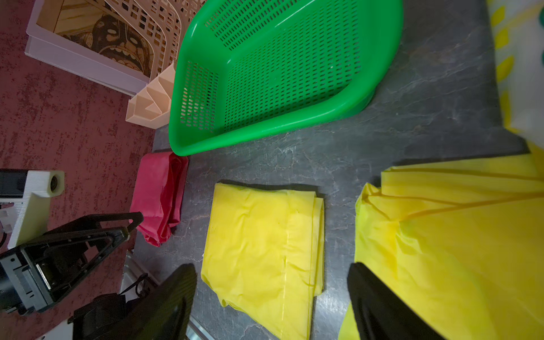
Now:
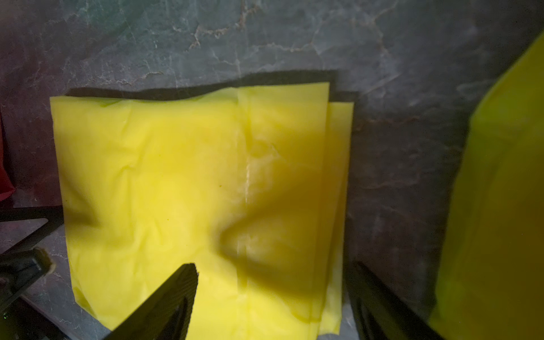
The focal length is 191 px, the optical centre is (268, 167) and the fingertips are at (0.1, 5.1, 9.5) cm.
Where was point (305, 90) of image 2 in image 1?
[308, 193]
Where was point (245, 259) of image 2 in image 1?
[285, 256]
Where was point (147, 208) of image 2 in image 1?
[249, 232]
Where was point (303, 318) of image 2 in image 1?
[307, 283]
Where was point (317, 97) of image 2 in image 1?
[311, 195]
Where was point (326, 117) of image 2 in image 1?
[313, 203]
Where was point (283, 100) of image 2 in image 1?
[301, 195]
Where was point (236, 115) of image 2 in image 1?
[286, 199]
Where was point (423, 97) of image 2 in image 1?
[346, 198]
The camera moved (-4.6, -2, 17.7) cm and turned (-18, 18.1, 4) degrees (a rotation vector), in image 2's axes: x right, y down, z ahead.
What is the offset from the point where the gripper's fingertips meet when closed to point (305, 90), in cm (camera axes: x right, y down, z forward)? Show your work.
Match in image 1: (308, 193)
Lens distortion: small
With the camera's turn undone = (308, 193) rotated by (18, -18.1, -4) degrees = (246, 131)
Disparity in x = 246 − 305 = -59 px
Pixels from centre = 246 − 268 = -22 px
Depth = (focal length × move right − pixels from centre × move ahead) ÷ disparity = (191 × (-4.6) − (-22) × 17.7) ÷ (-59) = (-878.6 − (-389.4)) ÷ (-59) = -489.2 ÷ (-59) = 8.3 cm
Right of the camera ≈ 1.6 cm
Down from the camera ≈ -3.1 cm
From the fingertips = (right, down, depth) − fingertips = (1.6, -3.1, 8.3) − (0.1, 5.1, 9.5) = (1.5, -8.2, -1.2) cm
Is that point where the fingertips would close? no
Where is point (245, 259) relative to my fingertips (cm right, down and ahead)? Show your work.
Match in image 1: (285, 256)
Lens distortion: small, but non-square pixels can throw off triangulation
Depth ≈ 10.9 cm
Right of the camera ≈ -1.3 cm
Down from the camera ≈ 4.9 cm
From the fingertips = (right, down, depth) − fingertips = (-1.3, 4.9, 10.9) − (0.1, 5.1, 9.5) = (-1.4, -0.2, 1.4) cm
Is that point where the fingertips would close? maybe
